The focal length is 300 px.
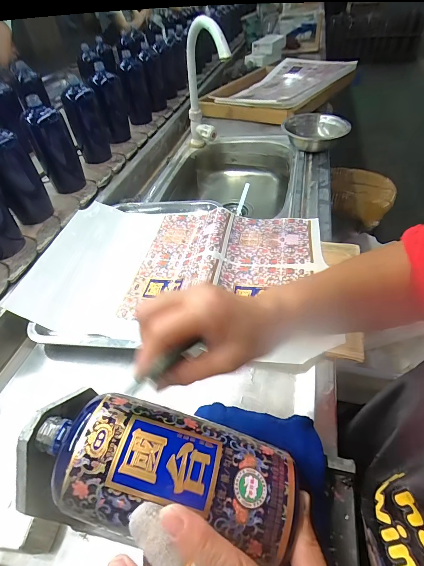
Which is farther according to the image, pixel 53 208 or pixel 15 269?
pixel 53 208

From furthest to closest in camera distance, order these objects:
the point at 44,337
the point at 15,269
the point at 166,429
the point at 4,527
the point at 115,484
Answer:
1. the point at 15,269
2. the point at 44,337
3. the point at 4,527
4. the point at 166,429
5. the point at 115,484

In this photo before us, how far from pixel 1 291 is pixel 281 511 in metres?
0.506

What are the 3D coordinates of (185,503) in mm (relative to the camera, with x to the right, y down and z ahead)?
(-17, 138, 189)

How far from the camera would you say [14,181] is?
58.1 cm

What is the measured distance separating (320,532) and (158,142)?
3.011ft

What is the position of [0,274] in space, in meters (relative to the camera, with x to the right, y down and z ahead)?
(-0.371, -0.015, 0.529)

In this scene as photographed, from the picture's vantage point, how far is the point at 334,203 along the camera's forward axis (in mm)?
997

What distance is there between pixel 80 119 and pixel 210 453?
82.4cm

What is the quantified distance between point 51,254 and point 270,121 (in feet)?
2.637

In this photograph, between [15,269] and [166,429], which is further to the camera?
[15,269]

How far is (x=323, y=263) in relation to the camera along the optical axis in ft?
1.588

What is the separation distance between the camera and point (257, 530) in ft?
0.619

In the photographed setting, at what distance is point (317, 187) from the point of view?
25.70 inches

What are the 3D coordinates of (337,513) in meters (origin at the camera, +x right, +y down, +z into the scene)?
(0.108, 0.198, 0.259)

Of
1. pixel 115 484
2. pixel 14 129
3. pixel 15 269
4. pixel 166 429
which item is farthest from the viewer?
pixel 14 129

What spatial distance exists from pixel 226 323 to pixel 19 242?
1.750ft

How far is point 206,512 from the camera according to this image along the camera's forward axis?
189mm

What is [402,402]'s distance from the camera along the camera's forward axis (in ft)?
0.796

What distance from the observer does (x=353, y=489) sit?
267 mm

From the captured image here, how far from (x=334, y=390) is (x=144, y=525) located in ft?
0.801

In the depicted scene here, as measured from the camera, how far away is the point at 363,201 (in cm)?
106.0

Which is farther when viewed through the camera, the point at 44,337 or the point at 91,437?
the point at 44,337
